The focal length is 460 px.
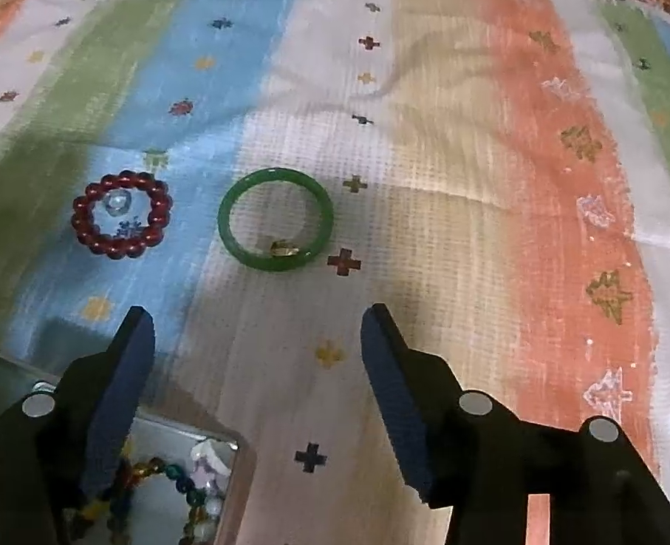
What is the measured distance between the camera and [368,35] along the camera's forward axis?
373mm

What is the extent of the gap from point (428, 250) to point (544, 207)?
99mm

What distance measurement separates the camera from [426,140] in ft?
1.032

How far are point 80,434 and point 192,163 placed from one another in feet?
0.839

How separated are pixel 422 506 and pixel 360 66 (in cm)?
32.3

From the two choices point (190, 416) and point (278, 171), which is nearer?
point (190, 416)

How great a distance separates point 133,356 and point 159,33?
37.5 cm

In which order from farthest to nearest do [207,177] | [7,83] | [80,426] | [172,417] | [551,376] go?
[7,83]
[207,177]
[551,376]
[172,417]
[80,426]

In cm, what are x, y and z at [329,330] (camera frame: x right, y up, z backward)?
(-0.3, -3.2, -25.2)

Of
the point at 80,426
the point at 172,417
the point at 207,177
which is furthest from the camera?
the point at 207,177

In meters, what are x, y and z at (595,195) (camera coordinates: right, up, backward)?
(0.205, 0.051, -0.309)

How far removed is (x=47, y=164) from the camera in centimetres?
28.8

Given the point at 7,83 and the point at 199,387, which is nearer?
the point at 199,387

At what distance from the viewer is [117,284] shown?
0.843 feet

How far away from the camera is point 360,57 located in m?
0.358

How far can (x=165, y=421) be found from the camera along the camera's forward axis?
0.720 ft

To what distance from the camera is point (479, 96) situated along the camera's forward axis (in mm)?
342

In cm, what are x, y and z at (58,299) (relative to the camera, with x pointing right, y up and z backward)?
(-17.0, -2.2, -24.6)

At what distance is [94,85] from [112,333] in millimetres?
229

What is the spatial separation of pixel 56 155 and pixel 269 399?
24.3 cm

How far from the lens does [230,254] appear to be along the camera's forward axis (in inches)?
10.62

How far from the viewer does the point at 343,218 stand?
28.4 cm

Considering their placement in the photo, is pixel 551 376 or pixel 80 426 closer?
pixel 80 426
